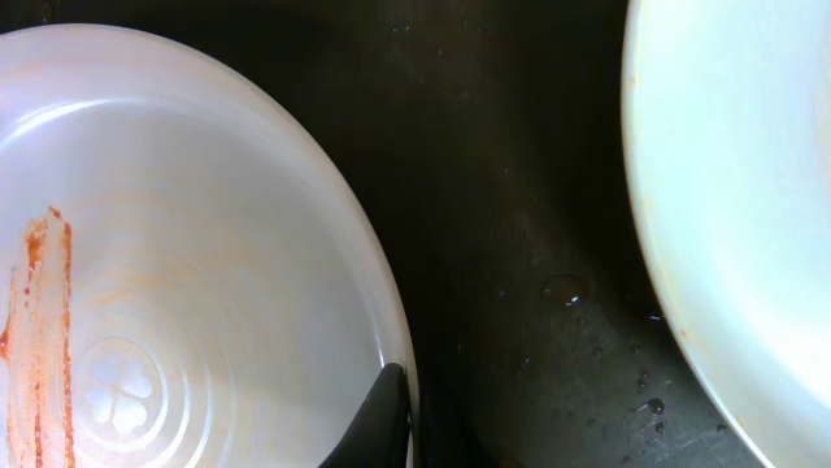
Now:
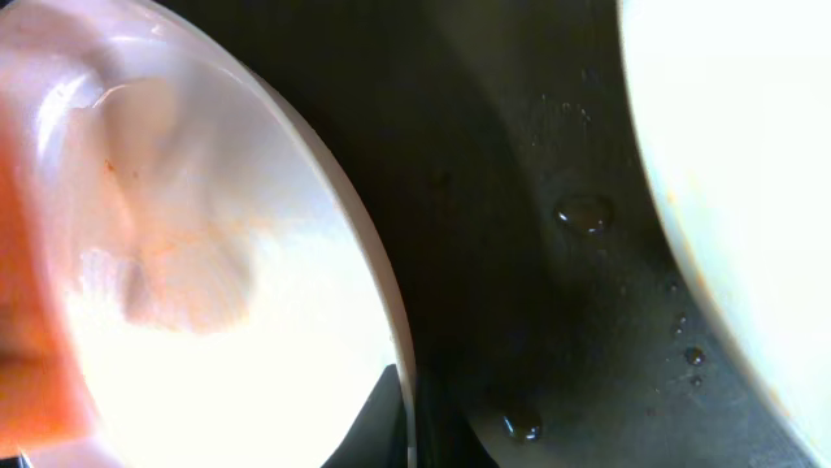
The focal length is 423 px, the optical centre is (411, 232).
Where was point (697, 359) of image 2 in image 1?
[658, 408]
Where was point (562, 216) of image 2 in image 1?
[547, 290]
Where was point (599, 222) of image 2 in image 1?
[574, 299]
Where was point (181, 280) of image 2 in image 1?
[130, 361]
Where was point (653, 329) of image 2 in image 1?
[623, 385]
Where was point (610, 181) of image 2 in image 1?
[584, 263]
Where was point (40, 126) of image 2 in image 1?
out of view
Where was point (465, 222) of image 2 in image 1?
[462, 297]
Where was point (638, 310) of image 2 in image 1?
[610, 369]
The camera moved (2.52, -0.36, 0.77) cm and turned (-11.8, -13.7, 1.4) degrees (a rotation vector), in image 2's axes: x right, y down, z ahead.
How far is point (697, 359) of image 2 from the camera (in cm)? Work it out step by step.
Same point in image 1: (658, 408)
Lens distortion: small
Without the rotation = (658, 408) rotated by (11.8, 13.7, -1.4) degrees = (799, 327)
Shift in x = 799 - 697 = 102 px
Pixels from centre = 799 - 411 = 388 px
Depth = (focal length × move right - pixels from centre × move ahead) / shift = (423 × 2.52 - 388 × 0.77) / 102 = (1065.96 - 298.76) / 102 = 767.2 / 102 = 7.5 cm
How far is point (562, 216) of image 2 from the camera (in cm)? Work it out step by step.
Same point in image 1: (547, 290)
Lens distortion: small
Without the rotation = (547, 290) rotated by (11.8, 13.7, -1.4) degrees = (670, 199)
Shift in x = 670 - 562 = 108 px
Pixels from centre = 670 - 411 = 259 px
Depth = (focal length × move right - pixels from centre × move ahead) / shift = (423 × 2.52 - 259 × 0.77) / 108 = (1065.96 - 199.43) / 108 = 866.53 / 108 = 8.0 cm
